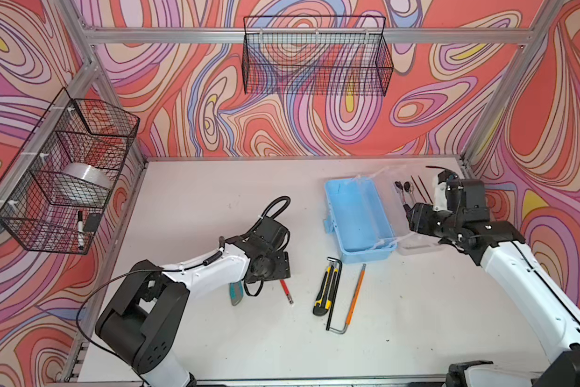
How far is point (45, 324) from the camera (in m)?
0.784
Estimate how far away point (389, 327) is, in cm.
86.3
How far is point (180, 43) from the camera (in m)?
0.960
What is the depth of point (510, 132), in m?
1.059
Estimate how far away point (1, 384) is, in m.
0.656
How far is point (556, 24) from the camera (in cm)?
87.4
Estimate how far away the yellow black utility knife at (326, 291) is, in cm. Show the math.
Physical size ≈ 13.8 cm
Endpoints: (319, 316), (333, 266)
Size in the image = √((333 - 319)² + (316 - 266)²) = 52 px
Focal length ≈ 340 px
Depth = focal length · physical size / size in the image = 340 · 13.8 / 52 = 90.2 cm
